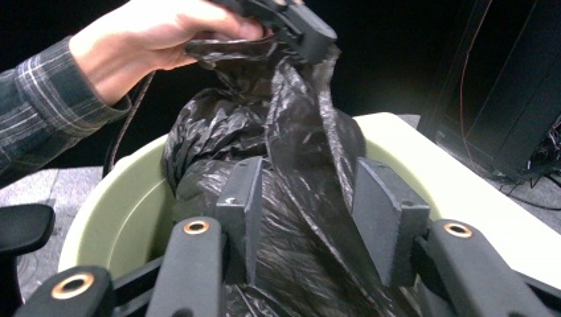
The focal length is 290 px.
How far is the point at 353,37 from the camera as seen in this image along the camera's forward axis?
1256 millimetres

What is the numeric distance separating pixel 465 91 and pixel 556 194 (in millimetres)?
734

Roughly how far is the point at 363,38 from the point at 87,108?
1.244m

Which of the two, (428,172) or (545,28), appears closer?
(428,172)

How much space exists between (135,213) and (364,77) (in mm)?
1371

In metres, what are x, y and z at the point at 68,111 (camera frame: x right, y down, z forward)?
(-0.194, -0.044, 0.261)

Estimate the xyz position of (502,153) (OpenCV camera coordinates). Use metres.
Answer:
(1.125, -0.029, 1.438)

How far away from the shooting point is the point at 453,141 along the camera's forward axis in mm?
1587

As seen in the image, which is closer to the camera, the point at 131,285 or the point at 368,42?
the point at 131,285

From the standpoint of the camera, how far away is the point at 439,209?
440 mm

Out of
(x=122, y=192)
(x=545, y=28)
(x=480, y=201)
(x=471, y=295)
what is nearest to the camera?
(x=471, y=295)

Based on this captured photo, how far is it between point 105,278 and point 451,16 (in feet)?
5.351

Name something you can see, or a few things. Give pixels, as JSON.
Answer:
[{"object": "bag", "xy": [218, 124]}]

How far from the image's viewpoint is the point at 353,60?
1.321 metres

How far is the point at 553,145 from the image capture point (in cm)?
144.8

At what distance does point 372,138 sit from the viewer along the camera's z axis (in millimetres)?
596

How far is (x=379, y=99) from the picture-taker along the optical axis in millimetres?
1503

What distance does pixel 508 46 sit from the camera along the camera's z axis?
48.71 inches
